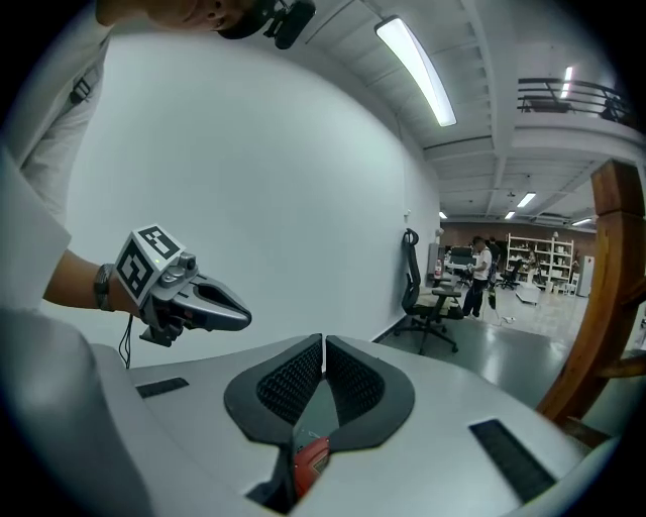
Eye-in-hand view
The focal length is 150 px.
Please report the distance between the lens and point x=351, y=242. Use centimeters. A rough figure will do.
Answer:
It's about 97 centimeters away.
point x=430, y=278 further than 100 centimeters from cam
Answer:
yes
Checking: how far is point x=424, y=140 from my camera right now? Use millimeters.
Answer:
I'd say 1700 millimeters.
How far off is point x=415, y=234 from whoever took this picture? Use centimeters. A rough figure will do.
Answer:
About 137 centimeters.
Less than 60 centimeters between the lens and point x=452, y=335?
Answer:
no
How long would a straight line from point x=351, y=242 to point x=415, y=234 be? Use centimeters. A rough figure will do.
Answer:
Estimated: 83 centimeters.
